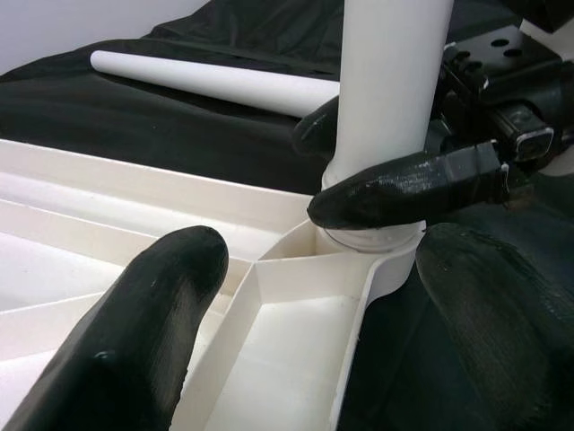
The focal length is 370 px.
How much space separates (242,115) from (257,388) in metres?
0.285

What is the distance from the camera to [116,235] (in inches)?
8.49

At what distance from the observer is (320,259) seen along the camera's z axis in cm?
17.7

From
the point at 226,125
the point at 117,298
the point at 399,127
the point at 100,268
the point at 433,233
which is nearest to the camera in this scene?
the point at 117,298

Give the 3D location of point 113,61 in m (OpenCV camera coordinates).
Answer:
(-0.229, -0.197, 0.468)

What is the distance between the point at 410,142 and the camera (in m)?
0.141

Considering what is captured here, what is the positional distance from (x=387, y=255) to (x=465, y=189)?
0.187 feet

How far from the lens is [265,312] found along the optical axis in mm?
185

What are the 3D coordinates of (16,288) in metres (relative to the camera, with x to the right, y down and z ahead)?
(-0.152, 0.042, 0.200)

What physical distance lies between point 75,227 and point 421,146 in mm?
205

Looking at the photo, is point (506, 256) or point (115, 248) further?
point (115, 248)

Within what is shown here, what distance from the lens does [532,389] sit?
0.061 metres

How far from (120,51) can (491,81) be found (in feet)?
1.844

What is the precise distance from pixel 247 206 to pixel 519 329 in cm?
17.0

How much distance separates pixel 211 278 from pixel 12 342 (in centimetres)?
14.6

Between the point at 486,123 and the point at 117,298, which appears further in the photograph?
the point at 486,123

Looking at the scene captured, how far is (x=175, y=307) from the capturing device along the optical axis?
6.8 centimetres

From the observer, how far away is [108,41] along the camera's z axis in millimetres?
576

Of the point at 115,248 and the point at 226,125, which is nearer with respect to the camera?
the point at 115,248

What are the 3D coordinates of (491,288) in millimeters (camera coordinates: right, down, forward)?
(39, 15, 71)

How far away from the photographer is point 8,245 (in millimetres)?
231

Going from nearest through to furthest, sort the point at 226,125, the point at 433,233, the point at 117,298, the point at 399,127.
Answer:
the point at 117,298, the point at 433,233, the point at 399,127, the point at 226,125

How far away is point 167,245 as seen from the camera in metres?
0.081
